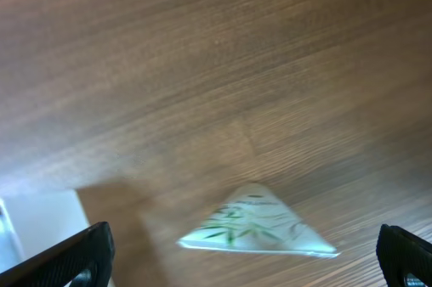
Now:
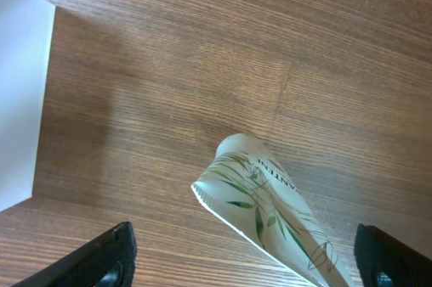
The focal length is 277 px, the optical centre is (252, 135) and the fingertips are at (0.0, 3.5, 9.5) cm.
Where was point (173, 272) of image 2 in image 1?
out of view
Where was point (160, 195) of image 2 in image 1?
[218, 269]
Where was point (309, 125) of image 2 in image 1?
[285, 146]
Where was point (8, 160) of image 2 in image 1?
out of view
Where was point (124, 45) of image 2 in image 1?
[129, 183]
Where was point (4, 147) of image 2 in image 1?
out of view
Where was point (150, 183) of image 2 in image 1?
[205, 266]
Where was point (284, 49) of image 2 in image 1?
[232, 110]
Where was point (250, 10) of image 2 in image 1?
[192, 103]
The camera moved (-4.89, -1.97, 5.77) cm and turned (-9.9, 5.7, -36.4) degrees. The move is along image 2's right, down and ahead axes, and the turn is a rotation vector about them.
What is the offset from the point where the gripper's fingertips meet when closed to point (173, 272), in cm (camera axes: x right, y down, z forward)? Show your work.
Same point in image 1: out of view, so can't triangulate
Depth by eye ≈ 29.1 cm
Right of the camera ≈ -8.3 cm
Down from the camera ≈ 14.6 cm
From the fingertips = (right, down, depth) - fingertips = (-8.3, 14.6, 29.1) - (0.0, 3.5, 9.5) = (-8.3, 11.1, 19.6) cm
Between the fingers? no
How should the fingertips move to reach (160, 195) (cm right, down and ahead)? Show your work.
Same point in image 1: (218, 269)
Lens distortion: small
Without the rotation = (218, 269) rotated by (9.9, -5.7, 36.4) degrees = (137, 168)
Shift in y = 168 - 195 = -27 px
Pixels from centre = 168 - 135 = 33 px
Depth = (focal length * move down - pixels from centre * move ahead) / shift = (277 * (-1.97) - 33 * 5.77) / (-27) = (-545.69 - 190.41) / (-27) = -736.1 / (-27) = 27.3 cm
Right of the camera = (x - centre x) * depth / focal length = (160 - 252) * 27.3 / 277 = -9.1 cm
Down from the camera = (y - centre y) * depth / focal length = (195 - 135) * 27.3 / 277 = 5.9 cm
From the fingertips = (right, down, depth) - fingertips = (-9.1, 5.9, 27.3) - (0.0, 3.5, 9.5) = (-9.1, 2.4, 17.8) cm
Between the fingers? no
